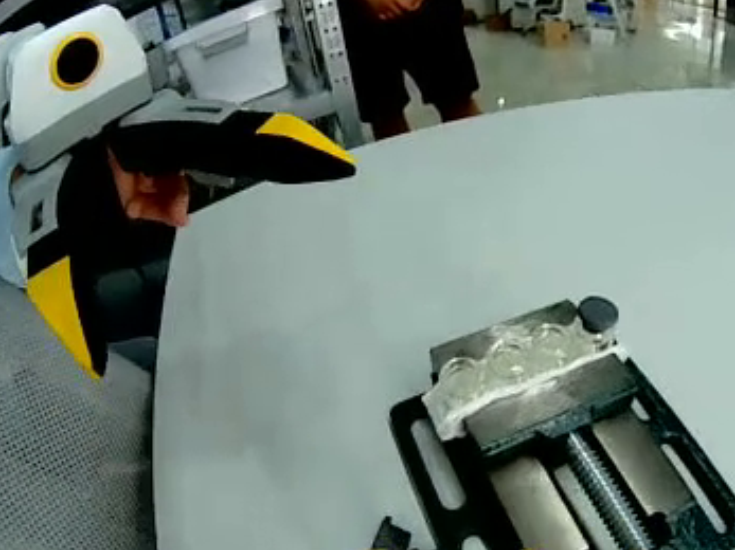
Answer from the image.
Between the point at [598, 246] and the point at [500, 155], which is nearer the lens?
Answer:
The point at [598, 246]
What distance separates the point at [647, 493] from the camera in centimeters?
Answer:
About 14 centimetres
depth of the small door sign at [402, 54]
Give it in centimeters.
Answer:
I can't see the small door sign here.
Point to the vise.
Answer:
[670, 523]
